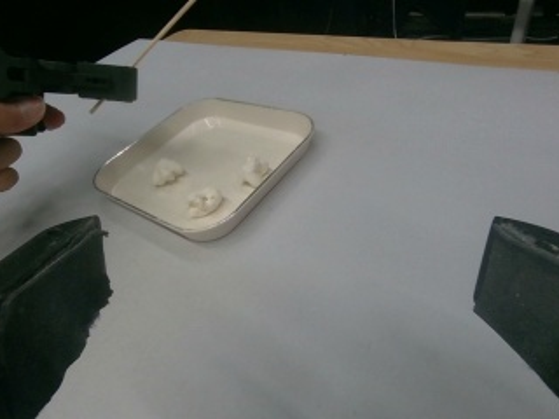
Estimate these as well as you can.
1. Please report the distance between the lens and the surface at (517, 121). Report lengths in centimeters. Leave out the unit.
29.3
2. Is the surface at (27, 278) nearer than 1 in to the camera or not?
no
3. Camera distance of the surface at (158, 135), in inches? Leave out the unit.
13.9
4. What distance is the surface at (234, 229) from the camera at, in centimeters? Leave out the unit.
26.0
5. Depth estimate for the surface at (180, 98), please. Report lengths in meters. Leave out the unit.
0.432
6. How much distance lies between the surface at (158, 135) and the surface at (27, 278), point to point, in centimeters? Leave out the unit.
31.2
